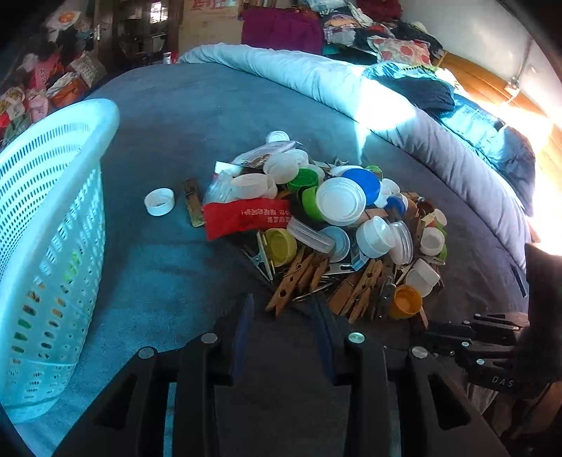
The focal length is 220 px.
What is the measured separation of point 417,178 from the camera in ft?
1.129

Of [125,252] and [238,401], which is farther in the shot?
[125,252]

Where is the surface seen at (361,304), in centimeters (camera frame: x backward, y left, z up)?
(-15.8, -6.5, -5.1)

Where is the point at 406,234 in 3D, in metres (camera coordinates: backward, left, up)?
(-0.166, -0.111, 0.005)

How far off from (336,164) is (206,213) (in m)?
0.208

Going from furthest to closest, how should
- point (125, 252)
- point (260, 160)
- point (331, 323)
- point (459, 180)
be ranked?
point (459, 180) > point (260, 160) > point (125, 252) > point (331, 323)

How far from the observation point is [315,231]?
164 mm

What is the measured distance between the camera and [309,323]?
14.9 centimetres

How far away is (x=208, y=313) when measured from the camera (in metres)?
0.138

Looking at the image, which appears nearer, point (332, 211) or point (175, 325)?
point (175, 325)

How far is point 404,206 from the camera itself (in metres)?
0.207

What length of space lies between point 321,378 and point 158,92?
66.5cm

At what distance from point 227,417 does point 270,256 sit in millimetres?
121

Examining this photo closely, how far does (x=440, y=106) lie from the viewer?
1.178 ft

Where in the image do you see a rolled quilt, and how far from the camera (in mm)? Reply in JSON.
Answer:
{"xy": [351, 95], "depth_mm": 411}

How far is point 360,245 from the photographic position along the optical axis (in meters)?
0.167

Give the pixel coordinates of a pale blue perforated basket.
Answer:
(46, 239)

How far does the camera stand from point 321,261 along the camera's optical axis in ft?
0.542

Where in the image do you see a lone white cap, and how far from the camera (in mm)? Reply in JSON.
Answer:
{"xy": [160, 201], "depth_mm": 179}

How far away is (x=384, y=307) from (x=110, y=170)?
0.354 metres

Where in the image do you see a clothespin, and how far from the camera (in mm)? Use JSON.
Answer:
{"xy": [194, 207], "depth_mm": 181}
